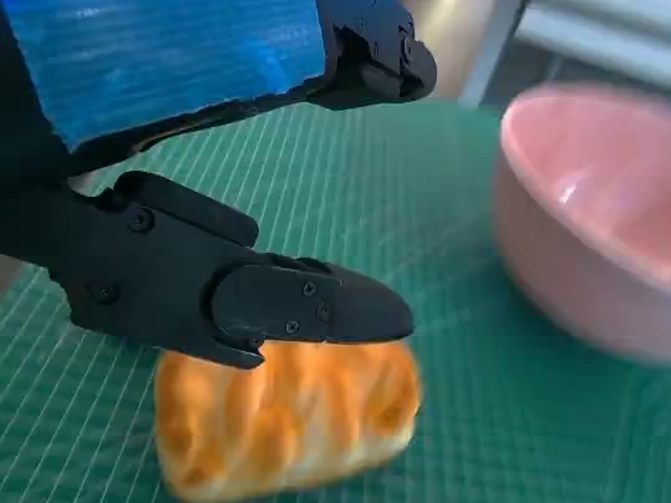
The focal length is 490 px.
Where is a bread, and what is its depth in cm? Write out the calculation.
Location: (290, 417)
Opposite edges: (154, 432), (418, 406)
Size in the image = √((418 − 154)² + (432 − 406)²) = 265 px
Real size ≈ 10.2 cm
Distance from the camera = focal length × real size ÷ size in the image = 490 × 10.2 ÷ 265 = 18.9 cm
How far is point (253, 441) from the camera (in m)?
0.175
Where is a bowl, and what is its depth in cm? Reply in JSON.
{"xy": [625, 230], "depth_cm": 35.5}
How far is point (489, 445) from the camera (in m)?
0.236
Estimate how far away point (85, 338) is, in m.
0.234
